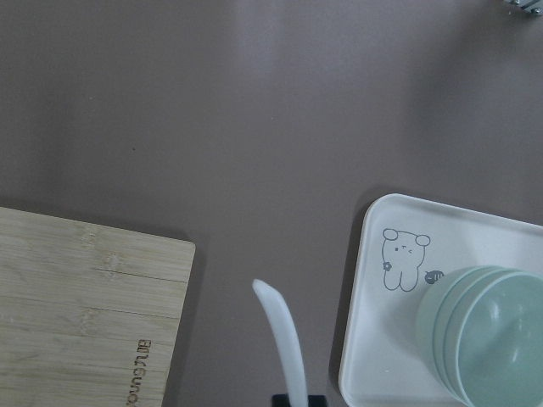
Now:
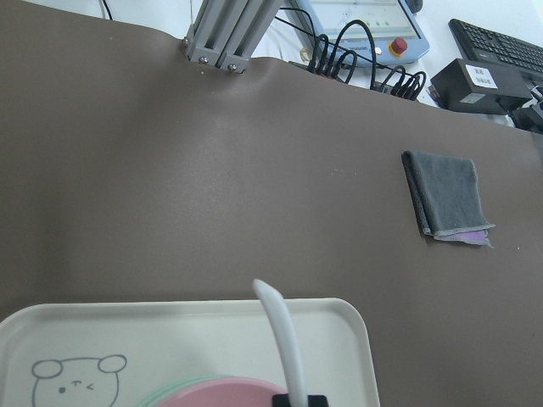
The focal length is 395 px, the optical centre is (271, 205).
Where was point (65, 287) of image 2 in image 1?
[402, 183]
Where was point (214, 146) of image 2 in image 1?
[505, 86]
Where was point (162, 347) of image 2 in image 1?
[450, 237]
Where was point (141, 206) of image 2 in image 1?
[450, 131]
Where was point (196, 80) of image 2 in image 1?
[503, 20]
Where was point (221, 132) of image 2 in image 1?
[512, 73]
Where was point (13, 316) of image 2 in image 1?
[382, 197]
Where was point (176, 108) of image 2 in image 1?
[485, 47]
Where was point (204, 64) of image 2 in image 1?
[512, 4]
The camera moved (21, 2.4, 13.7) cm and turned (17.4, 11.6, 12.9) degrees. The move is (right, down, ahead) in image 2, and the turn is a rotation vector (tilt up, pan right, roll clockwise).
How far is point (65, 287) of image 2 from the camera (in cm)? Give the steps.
In image 1: (402, 183)
Lens distortion: small
With the camera's turn undone = (402, 183) rotated by (-17.4, -11.6, -12.9) degrees = (325, 283)
Shift in x = 325 - 65 = 260 px
Pixels from centre = 325 - 271 = 54 px
Depth = (focal length · move right - pixels from centre · move ahead) / shift = (395 · 21 - 54 · 13.7) / 260 = (8295 - 739.8) / 260 = 7555.2 / 260 = 29.1 cm
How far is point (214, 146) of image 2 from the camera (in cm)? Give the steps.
In image 1: (505, 86)
Lens distortion: small
With the camera's turn undone = (505, 86) rotated by (-17.4, -11.6, -12.9) degrees = (383, 179)
Shift in x = 383 - 214 = 169 px
Pixels from centre = 383 - 271 = 112 px
Depth = (focal length · move right - pixels from centre · move ahead) / shift = (395 · 21 - 112 · 13.7) / 169 = (8295 - 1534.4) / 169 = 6760.6 / 169 = 40.0 cm
